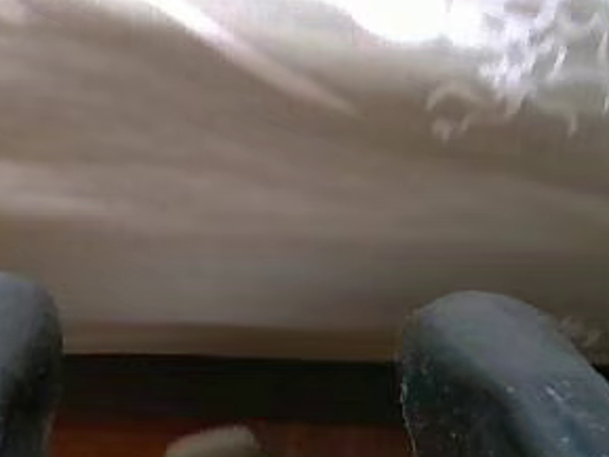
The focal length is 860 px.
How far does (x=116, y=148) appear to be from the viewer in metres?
0.210

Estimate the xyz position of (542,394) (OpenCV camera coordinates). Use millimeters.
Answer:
(20, 14, 76)

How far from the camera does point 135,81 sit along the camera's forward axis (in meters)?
0.206

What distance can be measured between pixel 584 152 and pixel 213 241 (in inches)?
3.70

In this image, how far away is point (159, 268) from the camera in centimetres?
22.9

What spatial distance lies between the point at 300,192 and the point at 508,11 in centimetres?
6.5

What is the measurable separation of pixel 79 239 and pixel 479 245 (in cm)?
10.6

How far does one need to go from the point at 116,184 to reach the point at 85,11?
0.140 feet

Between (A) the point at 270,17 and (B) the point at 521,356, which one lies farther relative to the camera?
(A) the point at 270,17

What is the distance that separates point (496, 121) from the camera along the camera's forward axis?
0.215 metres

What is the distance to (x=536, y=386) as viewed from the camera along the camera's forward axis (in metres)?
0.077

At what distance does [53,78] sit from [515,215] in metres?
0.122

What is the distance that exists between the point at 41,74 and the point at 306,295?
0.094m

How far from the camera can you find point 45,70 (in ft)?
0.667

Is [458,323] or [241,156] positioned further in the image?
[241,156]

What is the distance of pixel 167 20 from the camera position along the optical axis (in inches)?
8.09

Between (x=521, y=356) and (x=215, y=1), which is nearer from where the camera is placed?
(x=521, y=356)

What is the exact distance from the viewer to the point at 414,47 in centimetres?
21.0

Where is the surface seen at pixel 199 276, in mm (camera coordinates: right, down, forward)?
(-29, 13, 232)

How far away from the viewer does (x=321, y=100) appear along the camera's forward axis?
0.211m

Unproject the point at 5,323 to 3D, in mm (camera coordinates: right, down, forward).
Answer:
(-30, 9, 81)
